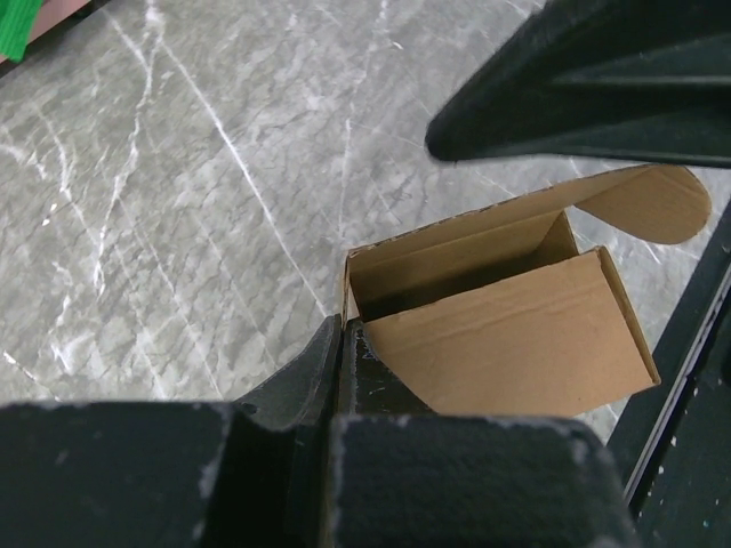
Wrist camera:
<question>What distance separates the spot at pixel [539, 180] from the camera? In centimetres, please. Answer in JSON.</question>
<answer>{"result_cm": 32.7}</answer>
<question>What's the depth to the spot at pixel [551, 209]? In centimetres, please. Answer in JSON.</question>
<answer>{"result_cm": 18.4}</answer>
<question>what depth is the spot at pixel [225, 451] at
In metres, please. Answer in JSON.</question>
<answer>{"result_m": 0.036}</answer>
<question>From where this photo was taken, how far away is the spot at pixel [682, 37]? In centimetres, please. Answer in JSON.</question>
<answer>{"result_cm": 8.8}</answer>
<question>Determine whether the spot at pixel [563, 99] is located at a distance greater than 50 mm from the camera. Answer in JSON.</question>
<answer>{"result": true}</answer>
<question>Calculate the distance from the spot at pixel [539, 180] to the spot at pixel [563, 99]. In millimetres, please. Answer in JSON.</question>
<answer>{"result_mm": 241}</answer>
